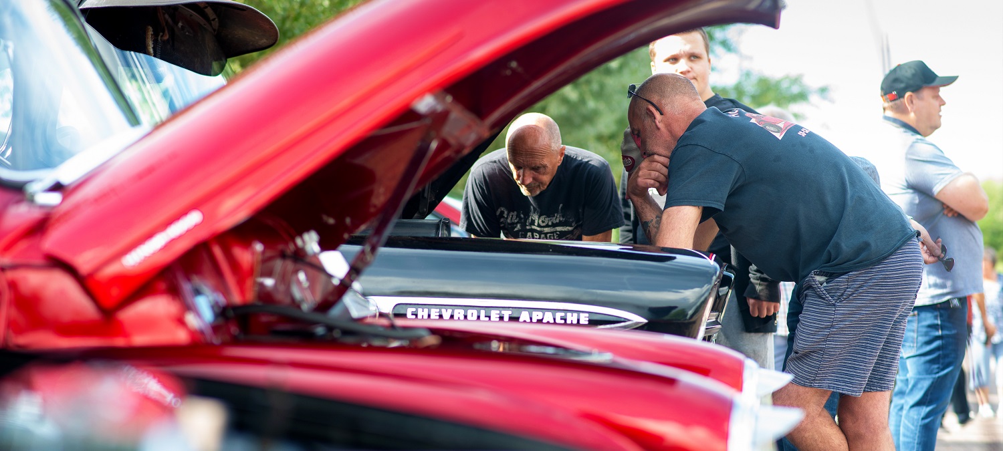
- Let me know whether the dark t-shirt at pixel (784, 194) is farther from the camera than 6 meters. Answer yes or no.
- No
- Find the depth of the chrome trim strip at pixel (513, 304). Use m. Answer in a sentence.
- The chrome trim strip at pixel (513, 304) sits 2.05 meters from the camera.
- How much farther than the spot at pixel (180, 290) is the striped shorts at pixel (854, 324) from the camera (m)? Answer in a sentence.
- The striped shorts at pixel (854, 324) sits deeper in the scene than the spot at pixel (180, 290), by 1.03 meters.
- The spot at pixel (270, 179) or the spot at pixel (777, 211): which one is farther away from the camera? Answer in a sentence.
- Between the spot at pixel (270, 179) and the spot at pixel (777, 211), the more distant from the lens is the spot at pixel (777, 211).
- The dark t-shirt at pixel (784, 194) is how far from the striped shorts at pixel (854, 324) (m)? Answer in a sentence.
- distance from the striped shorts at pixel (854, 324) to the dark t-shirt at pixel (784, 194) is roughly 0.35 meters
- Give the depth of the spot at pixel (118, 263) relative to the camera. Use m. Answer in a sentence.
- In this image, the depth of the spot at pixel (118, 263) is roughly 1.41 meters.
